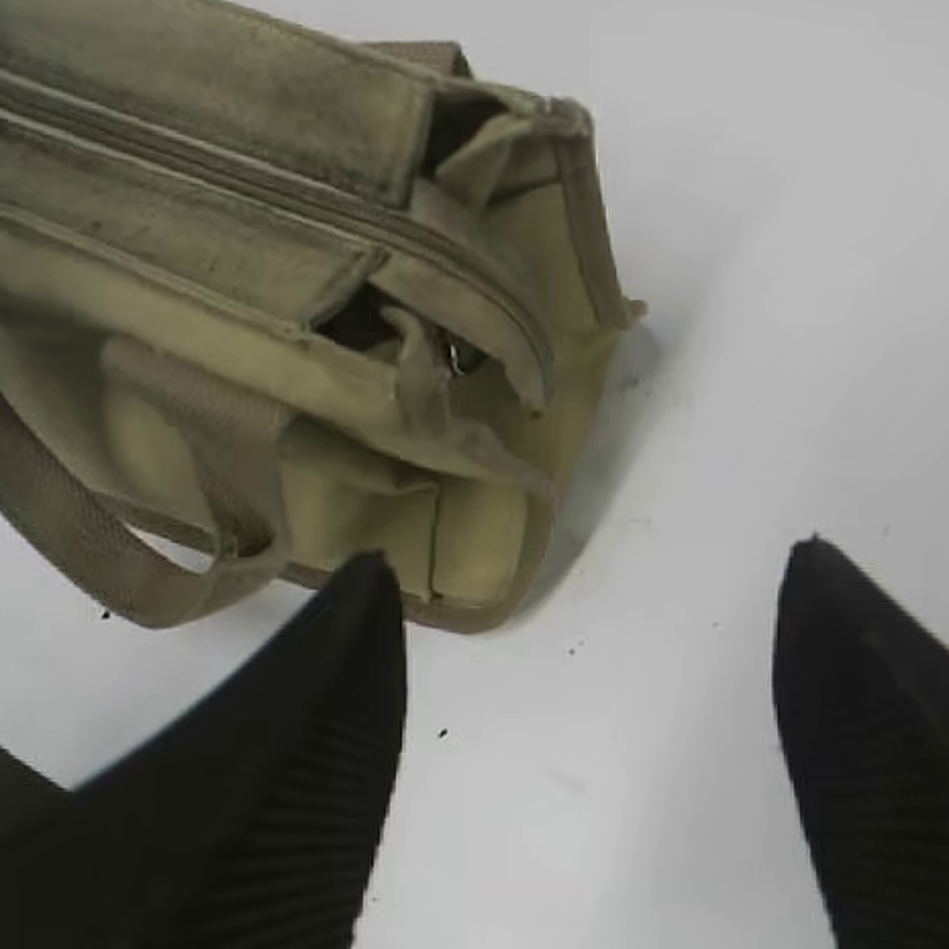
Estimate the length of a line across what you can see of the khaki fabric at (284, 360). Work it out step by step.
Real size ≈ 15.0 cm
Opposite edges: (282, 574), (289, 25)
Size in the image = √((289 − 282)² + (574 − 25)²) = 549 px
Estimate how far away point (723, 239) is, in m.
0.449
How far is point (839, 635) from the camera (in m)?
0.096
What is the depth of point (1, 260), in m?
0.255
